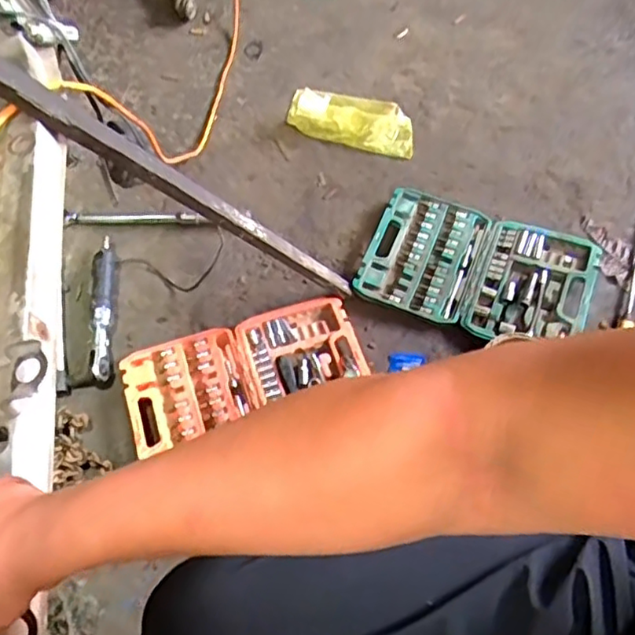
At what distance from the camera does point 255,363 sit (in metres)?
1.050

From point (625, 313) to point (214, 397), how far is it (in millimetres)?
739

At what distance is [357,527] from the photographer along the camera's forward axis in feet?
1.081

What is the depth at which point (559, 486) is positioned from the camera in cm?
27.7

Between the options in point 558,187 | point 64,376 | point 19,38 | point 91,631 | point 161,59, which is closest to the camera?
point 19,38

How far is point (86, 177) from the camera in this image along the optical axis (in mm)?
1173

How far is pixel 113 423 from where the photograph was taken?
1.016 meters

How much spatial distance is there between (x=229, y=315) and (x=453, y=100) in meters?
0.693

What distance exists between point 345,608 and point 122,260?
860 millimetres

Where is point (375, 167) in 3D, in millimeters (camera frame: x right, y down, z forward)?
(120, -311, 1291)

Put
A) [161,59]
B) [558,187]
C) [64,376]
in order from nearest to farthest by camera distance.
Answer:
[64,376] → [558,187] → [161,59]

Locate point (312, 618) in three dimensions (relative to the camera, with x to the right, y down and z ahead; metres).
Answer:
(-0.004, 0.219, 0.452)

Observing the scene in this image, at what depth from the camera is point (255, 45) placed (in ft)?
4.613

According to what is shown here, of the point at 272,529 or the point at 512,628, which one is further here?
the point at 512,628

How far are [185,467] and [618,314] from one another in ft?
3.261

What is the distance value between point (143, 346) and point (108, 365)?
0.067 m

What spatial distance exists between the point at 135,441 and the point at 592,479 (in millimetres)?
845

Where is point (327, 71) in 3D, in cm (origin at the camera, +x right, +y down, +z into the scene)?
(2.2, -53.8, 136.5)

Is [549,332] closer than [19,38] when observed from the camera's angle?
No

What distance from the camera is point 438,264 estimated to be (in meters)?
1.150

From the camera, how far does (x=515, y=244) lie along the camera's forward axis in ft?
3.767

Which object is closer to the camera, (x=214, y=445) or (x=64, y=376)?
(x=214, y=445)

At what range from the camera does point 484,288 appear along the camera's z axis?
3.628 feet
